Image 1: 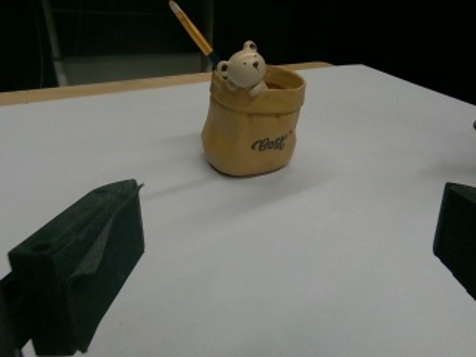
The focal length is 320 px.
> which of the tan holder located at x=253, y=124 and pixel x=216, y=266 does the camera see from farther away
The tan holder located at x=253, y=124
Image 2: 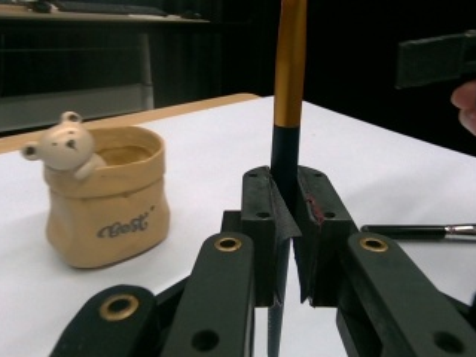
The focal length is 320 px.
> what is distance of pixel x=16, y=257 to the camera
About 9.1 inches
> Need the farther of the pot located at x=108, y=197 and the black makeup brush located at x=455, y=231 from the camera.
The black makeup brush
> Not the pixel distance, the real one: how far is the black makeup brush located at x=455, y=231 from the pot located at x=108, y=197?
About 10.9 inches
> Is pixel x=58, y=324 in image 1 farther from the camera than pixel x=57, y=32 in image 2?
No
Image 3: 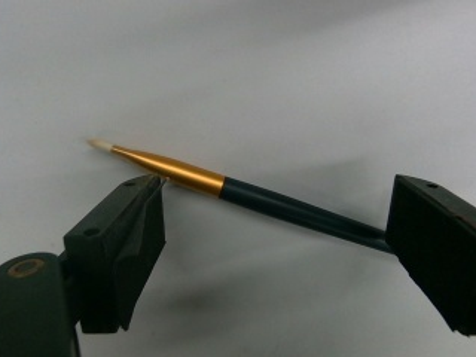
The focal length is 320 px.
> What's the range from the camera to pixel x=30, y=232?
About 4.1 inches
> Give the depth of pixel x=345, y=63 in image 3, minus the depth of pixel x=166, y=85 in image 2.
-79.4 inches
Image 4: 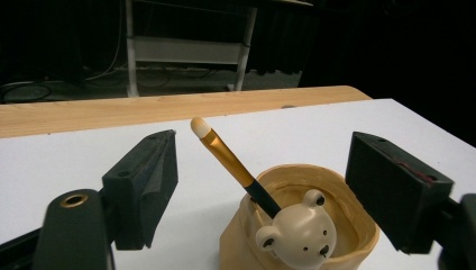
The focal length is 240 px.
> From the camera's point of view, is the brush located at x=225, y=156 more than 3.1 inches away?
Yes
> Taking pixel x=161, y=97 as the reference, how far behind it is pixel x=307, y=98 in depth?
About 3.8 inches
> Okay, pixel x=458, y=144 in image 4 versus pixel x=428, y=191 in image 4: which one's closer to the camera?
Pixel x=428, y=191 in image 4
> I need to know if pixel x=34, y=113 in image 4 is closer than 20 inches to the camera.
Yes
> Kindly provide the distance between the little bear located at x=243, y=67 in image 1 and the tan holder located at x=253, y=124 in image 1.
About 1.8 inches
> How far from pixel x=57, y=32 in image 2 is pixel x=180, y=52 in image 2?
About 45.7 inches
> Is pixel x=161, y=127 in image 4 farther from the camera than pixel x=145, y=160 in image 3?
Yes
